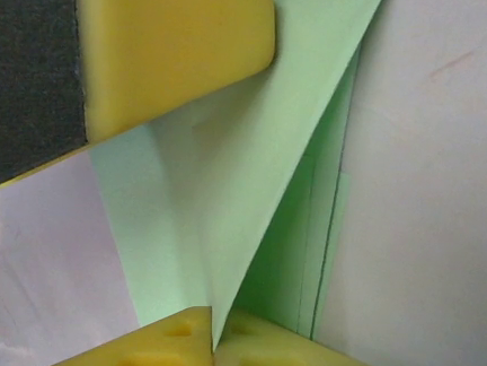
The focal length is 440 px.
Depth aside, aligning with the paper at (193, 182) needs a move of 0.5 cm to the left and 2.2 cm up.
The paper at (193, 182) lies ahead of the gripper tips, along the gripper axis, by 2.5 cm.
